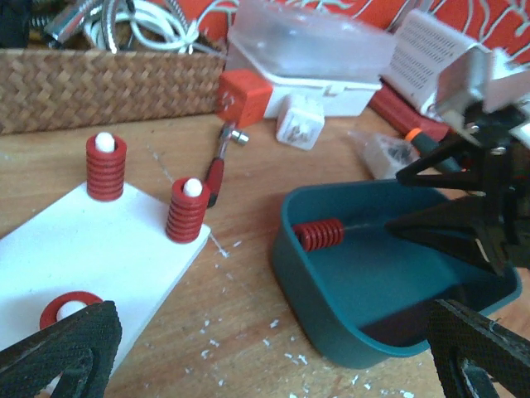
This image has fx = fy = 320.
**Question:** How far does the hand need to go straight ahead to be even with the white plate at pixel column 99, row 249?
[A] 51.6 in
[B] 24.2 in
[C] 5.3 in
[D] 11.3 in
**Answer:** C

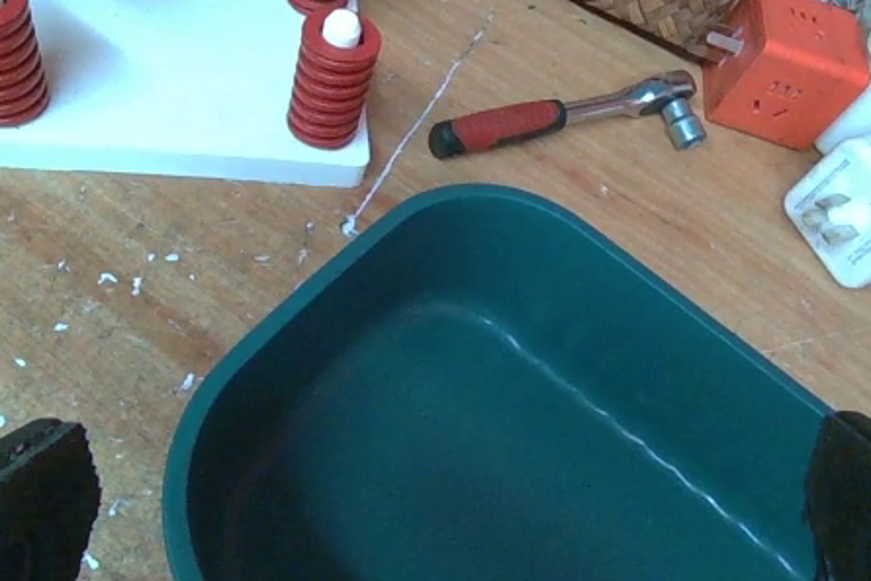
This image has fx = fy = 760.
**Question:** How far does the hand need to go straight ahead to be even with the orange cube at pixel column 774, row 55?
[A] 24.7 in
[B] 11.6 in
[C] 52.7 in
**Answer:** B

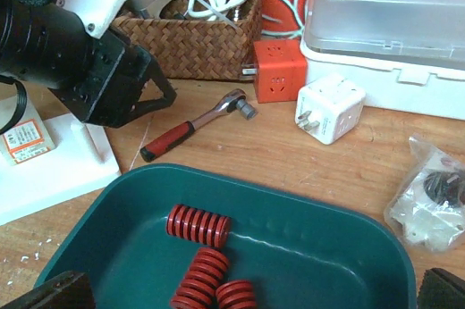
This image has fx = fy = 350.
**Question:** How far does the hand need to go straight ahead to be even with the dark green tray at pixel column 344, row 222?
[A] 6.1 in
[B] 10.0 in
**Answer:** A

